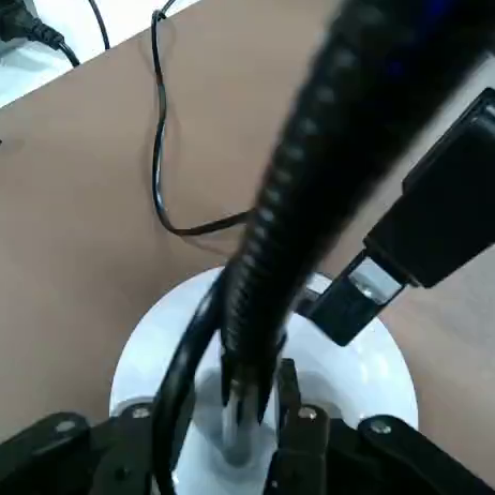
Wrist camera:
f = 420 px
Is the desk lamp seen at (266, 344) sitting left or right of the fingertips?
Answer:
right
